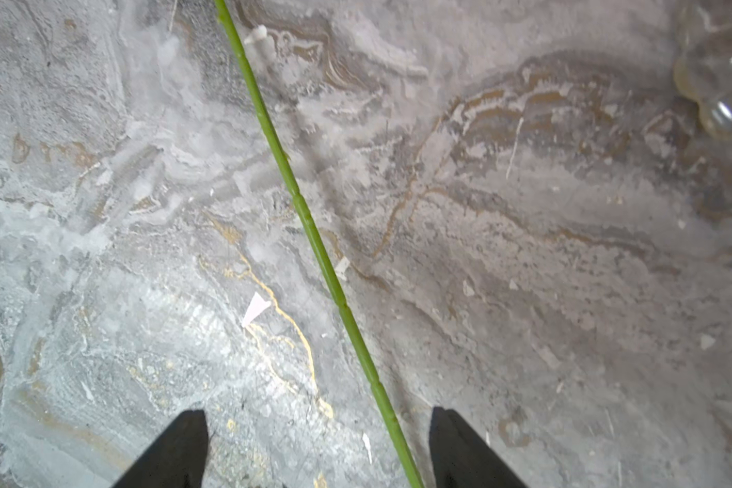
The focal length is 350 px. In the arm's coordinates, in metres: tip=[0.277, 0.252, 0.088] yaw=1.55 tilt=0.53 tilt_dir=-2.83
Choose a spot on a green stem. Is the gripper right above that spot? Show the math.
Green stem: pixel (325, 263)
Going straight down, the gripper lands at: (350, 348)
Gap right in the image ~ -0.012 m
Gap up in the image ~ 0.039 m
Image right, in the arm's axes = (cos(yaw), sin(yaw)) = (cos(1.55), sin(1.55)) = (0.021, 1.000)
Image up, in the arm's axes = (-sin(yaw), cos(yaw)) = (-1.000, 0.021)
Move = gap right * image right + gap up * image up = -0.012 * (0.021, 1.000) + 0.039 * (-1.000, 0.021) = (-0.039, -0.011) m
New position = tip + move = (0.277, 0.252) + (-0.039, -0.011) = (0.238, 0.241) m
Distance to move = sqrt((-0.039)**2 + (-0.011)**2) = 0.041 m
Lined up (within 0.02 m)? 0.041 >= 0.02, so no
